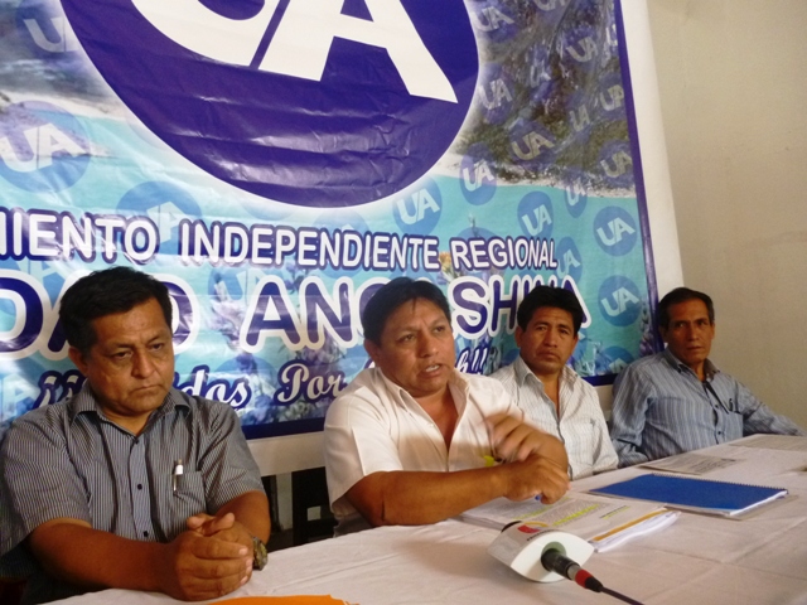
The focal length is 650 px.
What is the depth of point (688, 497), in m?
1.29
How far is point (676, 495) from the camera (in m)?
1.29
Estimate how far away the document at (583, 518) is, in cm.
118.0
